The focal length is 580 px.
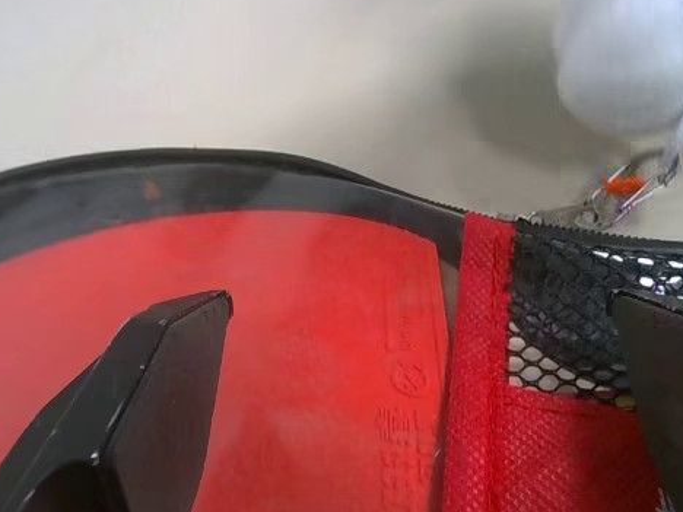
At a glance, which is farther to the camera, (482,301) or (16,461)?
(482,301)

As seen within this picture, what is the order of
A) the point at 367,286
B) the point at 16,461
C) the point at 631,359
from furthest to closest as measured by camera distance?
the point at 367,286, the point at 631,359, the point at 16,461

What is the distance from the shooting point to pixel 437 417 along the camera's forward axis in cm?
11.1

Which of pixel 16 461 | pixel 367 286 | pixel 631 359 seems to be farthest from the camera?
pixel 367 286

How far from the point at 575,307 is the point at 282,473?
0.219 feet

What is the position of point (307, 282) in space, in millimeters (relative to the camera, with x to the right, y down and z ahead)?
(-8, 6, 137)

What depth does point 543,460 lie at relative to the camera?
100mm

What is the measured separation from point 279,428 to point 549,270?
6.5 centimetres

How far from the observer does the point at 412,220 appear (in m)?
0.142

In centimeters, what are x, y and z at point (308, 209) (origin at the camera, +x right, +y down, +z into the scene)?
(-0.8, -1.2, 15.0)

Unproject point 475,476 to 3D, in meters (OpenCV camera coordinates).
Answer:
(0.023, 0.038, 0.098)

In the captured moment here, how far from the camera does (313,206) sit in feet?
0.493

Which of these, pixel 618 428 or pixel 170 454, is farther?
pixel 618 428

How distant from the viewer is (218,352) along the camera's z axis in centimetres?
9.6

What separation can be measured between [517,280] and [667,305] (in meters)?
0.040

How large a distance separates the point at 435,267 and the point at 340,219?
0.029 m

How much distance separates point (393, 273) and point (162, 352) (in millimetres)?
70

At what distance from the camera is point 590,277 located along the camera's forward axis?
116 millimetres

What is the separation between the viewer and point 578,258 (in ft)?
0.388

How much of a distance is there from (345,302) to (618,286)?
0.193ft

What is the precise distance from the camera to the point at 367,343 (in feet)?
0.408

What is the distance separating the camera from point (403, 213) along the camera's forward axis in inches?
5.64

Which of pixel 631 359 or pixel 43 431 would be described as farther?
pixel 631 359
